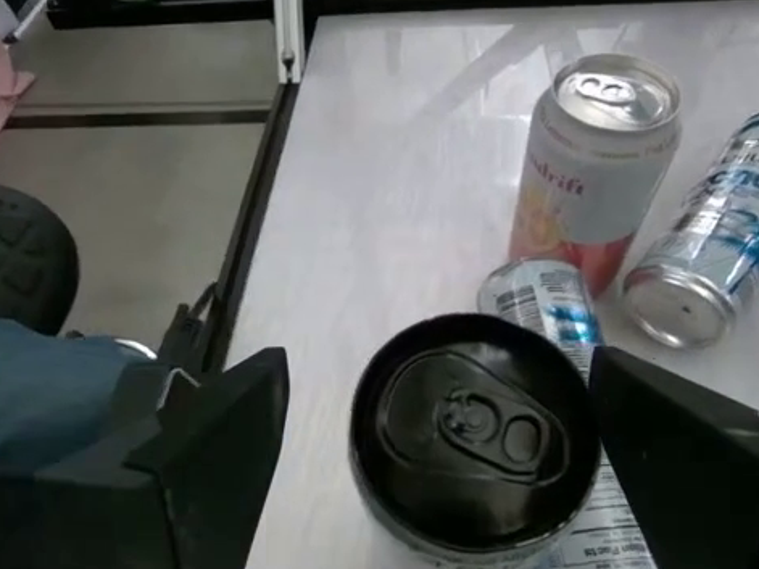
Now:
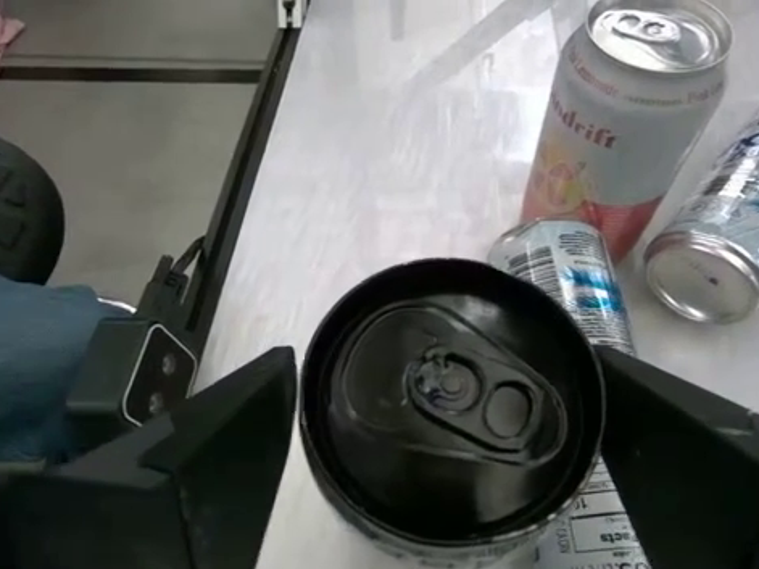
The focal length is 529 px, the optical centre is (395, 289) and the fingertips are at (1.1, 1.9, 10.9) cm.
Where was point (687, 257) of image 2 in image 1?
[660, 289]
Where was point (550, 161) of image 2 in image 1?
[529, 205]
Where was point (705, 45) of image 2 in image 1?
[659, 102]
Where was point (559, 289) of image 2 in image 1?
[542, 324]
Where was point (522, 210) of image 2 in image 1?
[510, 246]
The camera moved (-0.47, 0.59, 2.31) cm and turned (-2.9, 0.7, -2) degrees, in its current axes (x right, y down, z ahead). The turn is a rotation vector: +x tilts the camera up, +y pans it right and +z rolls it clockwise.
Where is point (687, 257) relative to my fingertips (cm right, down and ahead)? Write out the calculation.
Match in image 1: (660, 289)
Lens distortion: small
Without the rotation = (660, 289) rotated by (2.9, -0.7, 2) degrees = (652, 271)
Disparity in x = 652 - 687 = -35 px
Pixels from centre = 652 - 395 = 257 px
Depth = (focal length * move right - pixels from centre * move ahead) / disparity = (529 * (-0.47) - 257 * 2.31) / (-35) = (-248.63 - 593.67) / (-35) = -842.3 / (-35) = 24.1 cm
Right of the camera = (x - centre x) * depth / focal length = (687 - 395) * 24.1 / 529 = 13.3 cm
Down from the camera = (y - centre y) * depth / focal length = (257 - 289) * 24.1 / 529 = -1.5 cm
From the fingertips = (right, down, depth) - fingertips = (13.3, -1.5, 24.1) - (1.1, 1.9, 10.9) = (12.2, -3.4, 13.2) cm
Would closing now pinch that exact spot? no
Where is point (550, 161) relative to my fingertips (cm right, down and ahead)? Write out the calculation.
Match in image 1: (529, 205)
Lens distortion: small
Without the rotation = (529, 205) rotated by (2.9, -0.7, 2) degrees = (527, 182)
Disparity in x = 527 - 550 = -23 px
Pixels from centre = 527 - 395 = 132 px
Depth = (focal length * move right - pixels from centre * move ahead) / disparity = (529 * (-0.47) - 132 * 2.31) / (-23) = (-248.63 - 304.92) / (-23) = -553.55 / (-23) = 24.1 cm
Right of the camera = (x - centre x) * depth / focal length = (550 - 395) * 24.1 / 529 = 7.1 cm
Down from the camera = (y - centre y) * depth / focal length = (161 - 289) * 24.1 / 529 = -5.8 cm
From the fingertips = (right, down, depth) - fingertips = (7.1, -5.8, 24.1) - (1.1, 1.9, 10.9) = (6.0, -7.7, 13.2) cm
Would closing now pinch that exact spot? no
